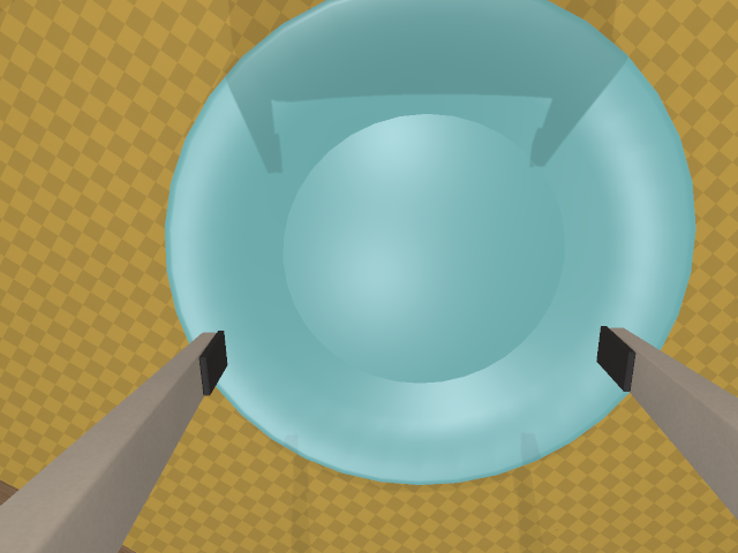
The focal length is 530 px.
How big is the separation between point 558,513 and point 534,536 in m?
0.02

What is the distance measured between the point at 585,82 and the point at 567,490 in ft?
0.73

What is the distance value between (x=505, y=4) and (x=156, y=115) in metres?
0.16

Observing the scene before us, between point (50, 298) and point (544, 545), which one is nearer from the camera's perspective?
point (50, 298)

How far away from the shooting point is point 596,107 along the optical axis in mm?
220

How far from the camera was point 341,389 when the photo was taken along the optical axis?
0.904ft

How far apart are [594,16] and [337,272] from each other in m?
0.16

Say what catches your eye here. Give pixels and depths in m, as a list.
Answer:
- plate [428, 232]: 0.251 m

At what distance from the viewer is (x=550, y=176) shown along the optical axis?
24.0cm

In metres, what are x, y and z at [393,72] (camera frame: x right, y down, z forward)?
(0.010, -0.086, 0.222)

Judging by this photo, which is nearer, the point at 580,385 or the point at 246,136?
the point at 246,136

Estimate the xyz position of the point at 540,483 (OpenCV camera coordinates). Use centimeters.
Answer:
(9.8, 11.9, 30.2)

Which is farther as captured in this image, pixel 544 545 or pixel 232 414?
pixel 544 545

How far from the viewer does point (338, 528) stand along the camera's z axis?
317 millimetres

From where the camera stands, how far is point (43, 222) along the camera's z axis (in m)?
0.26

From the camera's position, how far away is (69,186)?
0.827 ft

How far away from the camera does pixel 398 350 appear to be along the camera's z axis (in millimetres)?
272

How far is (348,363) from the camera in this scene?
10.84 inches
